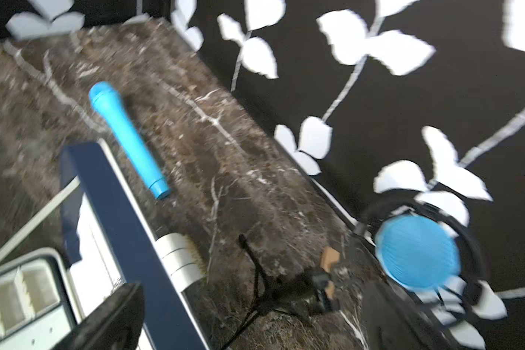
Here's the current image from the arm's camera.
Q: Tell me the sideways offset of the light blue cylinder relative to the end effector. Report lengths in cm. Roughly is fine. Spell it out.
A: Left by twenty-one centimetres
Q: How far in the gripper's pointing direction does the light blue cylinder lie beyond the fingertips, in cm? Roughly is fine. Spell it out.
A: Thirty-two centimetres
